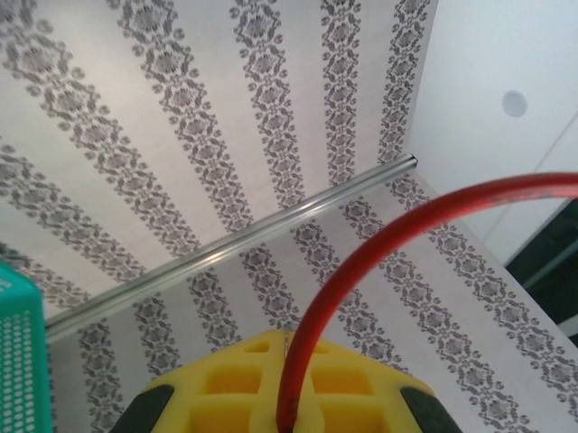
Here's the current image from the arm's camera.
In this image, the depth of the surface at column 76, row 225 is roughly 24.4 inches.
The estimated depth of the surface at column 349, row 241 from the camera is 32.5 inches.
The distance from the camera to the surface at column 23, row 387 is 20.3 inches.
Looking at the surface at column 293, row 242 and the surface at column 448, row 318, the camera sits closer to the surface at column 448, row 318.
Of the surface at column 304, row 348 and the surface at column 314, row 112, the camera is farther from the surface at column 314, row 112.
